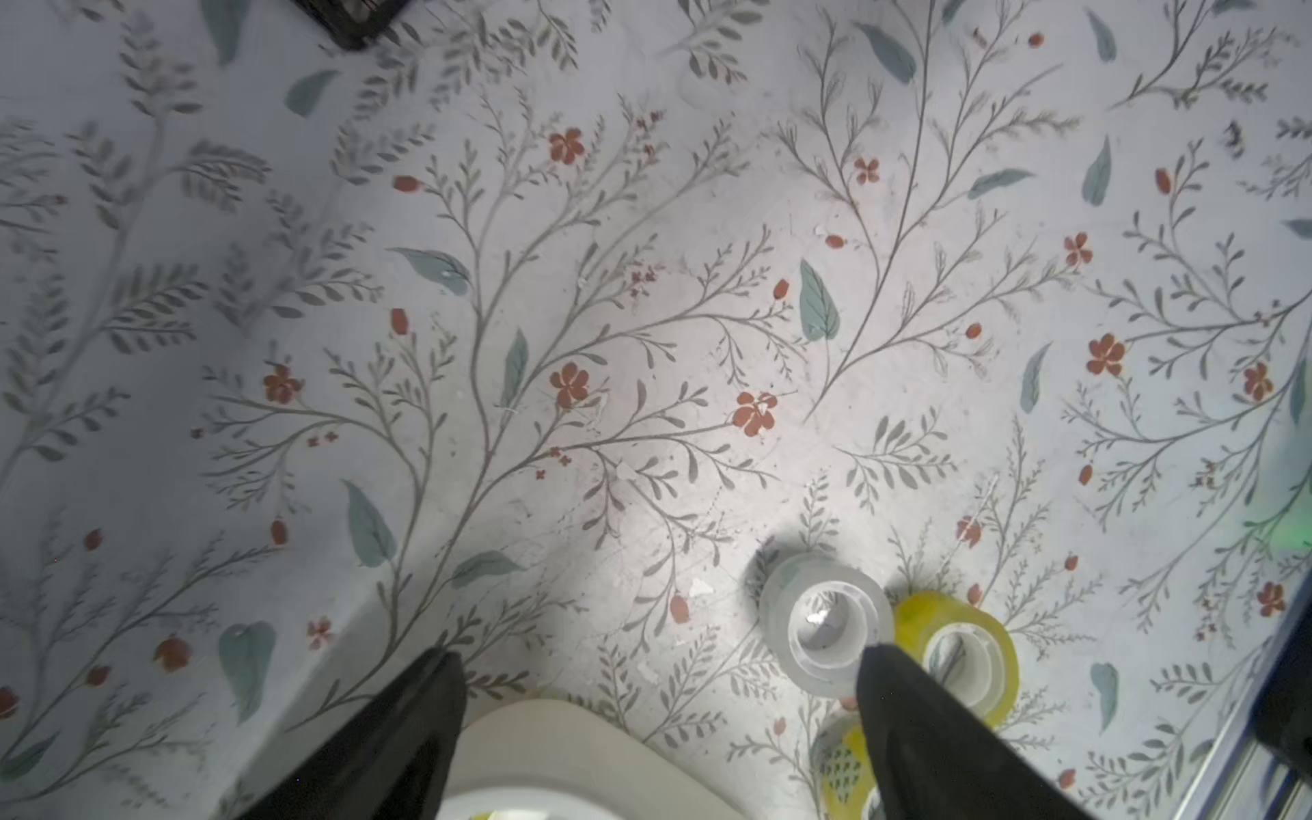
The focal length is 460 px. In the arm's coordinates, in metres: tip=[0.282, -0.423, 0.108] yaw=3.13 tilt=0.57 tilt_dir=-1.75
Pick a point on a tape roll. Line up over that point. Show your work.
Tape roll: pixel (827, 613)
Spot straight below the gripper: (632, 567)
Offset right in the image ~ 0.080 m
Offset up in the image ~ -0.020 m
Image right, in the arm's axes = (cos(yaw), sin(yaw)) = (cos(3.13), sin(3.13)) = (-1.000, 0.012)
Image up, in the arm's axes = (-sin(yaw), cos(yaw)) = (-0.012, -1.000)
Move = offset right * image right + offset up * image up = 0.080 * (-1.000, 0.012) + (-0.020) * (-0.012, -1.000) = (-0.080, 0.021) m
Target = tip + move = (0.282, -0.423) + (-0.080, 0.021) = (0.202, -0.402) m
Distance to move = sqrt((-0.080)**2 + 0.021**2) = 0.083 m
Lined up already (within 0.02 m)? 0.083 >= 0.02, so no
